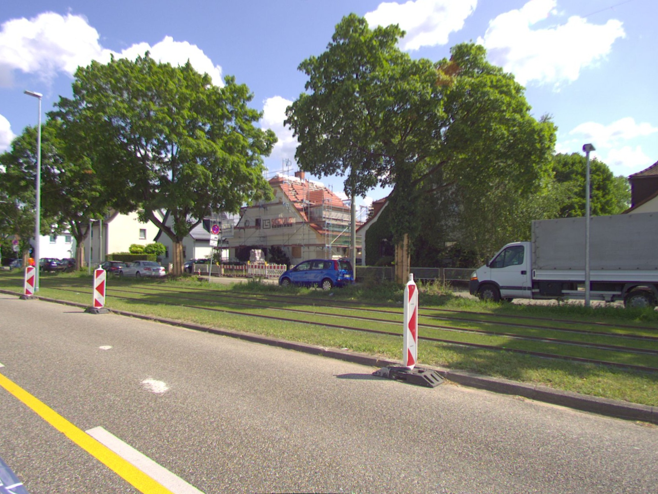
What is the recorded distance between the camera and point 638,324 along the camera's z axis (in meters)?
9.98

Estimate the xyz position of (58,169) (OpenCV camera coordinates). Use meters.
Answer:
(-23.12, -6.41, 33.75)

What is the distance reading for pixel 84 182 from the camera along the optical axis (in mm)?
35572

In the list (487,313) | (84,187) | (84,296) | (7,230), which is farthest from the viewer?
(7,230)

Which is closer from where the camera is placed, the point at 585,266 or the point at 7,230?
the point at 585,266

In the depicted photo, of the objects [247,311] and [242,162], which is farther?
[242,162]

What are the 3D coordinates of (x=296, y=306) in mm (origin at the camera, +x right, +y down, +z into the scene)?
(-1095, 1908, 13639)

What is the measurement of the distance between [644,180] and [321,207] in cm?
2203

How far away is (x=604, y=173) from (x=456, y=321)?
3826 cm

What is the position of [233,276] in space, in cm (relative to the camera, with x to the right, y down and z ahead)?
(-822, 249, 3477)

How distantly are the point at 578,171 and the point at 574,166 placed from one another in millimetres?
580

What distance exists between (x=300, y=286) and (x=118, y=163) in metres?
13.5

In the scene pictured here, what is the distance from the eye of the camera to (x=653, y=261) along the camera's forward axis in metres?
11.8

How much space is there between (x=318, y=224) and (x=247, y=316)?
82.8ft

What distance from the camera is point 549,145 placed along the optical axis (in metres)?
13.8

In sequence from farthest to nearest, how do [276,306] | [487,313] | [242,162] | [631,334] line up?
1. [242,162]
2. [276,306]
3. [487,313]
4. [631,334]

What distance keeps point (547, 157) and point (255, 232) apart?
105ft

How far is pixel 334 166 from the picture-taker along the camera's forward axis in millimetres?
19748

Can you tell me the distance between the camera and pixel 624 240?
12249 mm

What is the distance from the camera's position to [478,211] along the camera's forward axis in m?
21.7

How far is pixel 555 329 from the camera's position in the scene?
9196mm

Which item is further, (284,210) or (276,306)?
(284,210)

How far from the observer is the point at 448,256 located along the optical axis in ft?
79.8
